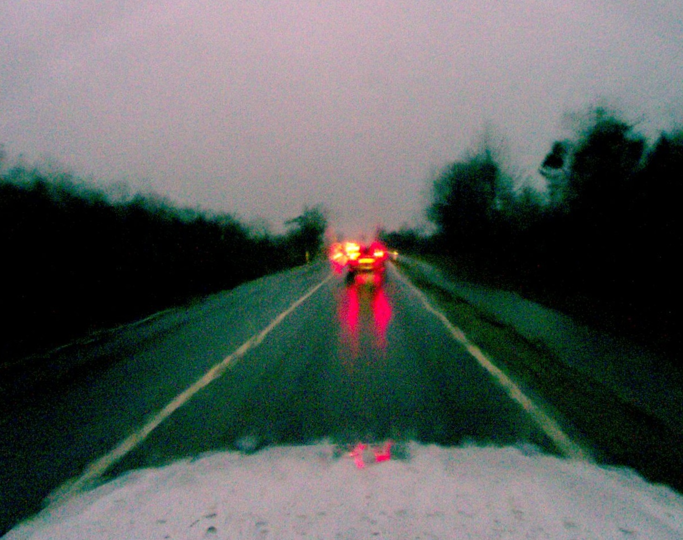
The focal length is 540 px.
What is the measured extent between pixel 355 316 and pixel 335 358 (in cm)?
1366

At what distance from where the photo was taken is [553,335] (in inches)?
378

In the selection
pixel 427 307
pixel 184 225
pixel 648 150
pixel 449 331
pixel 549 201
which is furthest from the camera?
pixel 184 225

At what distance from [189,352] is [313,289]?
10.3 m

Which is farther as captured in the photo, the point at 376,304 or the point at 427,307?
the point at 376,304

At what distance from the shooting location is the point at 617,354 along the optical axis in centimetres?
795

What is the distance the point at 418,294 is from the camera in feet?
53.3

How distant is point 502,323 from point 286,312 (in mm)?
4708

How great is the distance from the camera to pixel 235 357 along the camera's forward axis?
7.48 meters

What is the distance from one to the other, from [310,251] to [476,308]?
39620 millimetres

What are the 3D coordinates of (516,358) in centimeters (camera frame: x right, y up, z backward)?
(240, -120, -737)

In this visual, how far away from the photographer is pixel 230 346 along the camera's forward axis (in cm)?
792

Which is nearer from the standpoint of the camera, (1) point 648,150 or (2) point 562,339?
(2) point 562,339

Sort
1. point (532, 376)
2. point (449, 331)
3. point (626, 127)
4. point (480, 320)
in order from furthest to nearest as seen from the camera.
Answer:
point (626, 127) → point (480, 320) → point (449, 331) → point (532, 376)

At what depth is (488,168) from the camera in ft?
167

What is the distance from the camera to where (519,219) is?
136 feet

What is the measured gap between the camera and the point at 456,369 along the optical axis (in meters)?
6.47

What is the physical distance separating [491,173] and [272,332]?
148 ft

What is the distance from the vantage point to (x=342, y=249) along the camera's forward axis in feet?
68.7

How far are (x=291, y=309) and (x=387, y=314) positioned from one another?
28.7 feet

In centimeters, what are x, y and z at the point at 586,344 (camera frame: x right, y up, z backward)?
(398, -120, -865)

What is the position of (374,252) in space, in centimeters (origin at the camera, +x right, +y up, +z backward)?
(132, 69, -2117)
